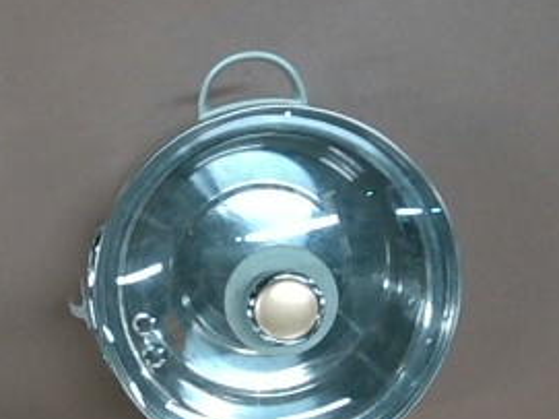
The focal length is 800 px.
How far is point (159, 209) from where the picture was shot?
57.2 centimetres

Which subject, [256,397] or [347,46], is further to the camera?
[347,46]

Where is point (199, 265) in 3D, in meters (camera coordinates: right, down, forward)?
(-0.061, 0.042, 0.591)

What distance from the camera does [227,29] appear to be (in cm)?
62.9

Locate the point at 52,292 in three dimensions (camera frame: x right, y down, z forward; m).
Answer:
(-0.184, 0.067, 0.631)

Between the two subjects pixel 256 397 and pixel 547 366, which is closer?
pixel 256 397

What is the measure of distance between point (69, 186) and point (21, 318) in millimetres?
115

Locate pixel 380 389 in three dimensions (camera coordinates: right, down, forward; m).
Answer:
(0.070, 0.127, 0.562)

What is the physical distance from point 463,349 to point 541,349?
0.066m

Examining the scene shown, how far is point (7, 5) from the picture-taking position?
61.0 cm

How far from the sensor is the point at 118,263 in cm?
54.7

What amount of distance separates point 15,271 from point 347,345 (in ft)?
0.885

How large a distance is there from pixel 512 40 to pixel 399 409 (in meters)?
0.304

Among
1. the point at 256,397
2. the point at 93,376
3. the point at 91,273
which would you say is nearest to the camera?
the point at 91,273

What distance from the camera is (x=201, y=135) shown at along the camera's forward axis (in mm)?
547

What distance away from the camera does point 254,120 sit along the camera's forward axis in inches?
21.32

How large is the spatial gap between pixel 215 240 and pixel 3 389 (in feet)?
0.726

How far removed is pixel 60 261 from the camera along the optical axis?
2.065 ft

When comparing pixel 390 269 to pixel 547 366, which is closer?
pixel 390 269

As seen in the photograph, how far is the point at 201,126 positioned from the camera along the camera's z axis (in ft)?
1.767

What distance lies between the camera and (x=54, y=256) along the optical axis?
2.062 feet

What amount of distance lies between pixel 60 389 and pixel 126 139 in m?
0.211

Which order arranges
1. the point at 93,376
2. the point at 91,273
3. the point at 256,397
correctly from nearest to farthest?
1. the point at 91,273
2. the point at 256,397
3. the point at 93,376
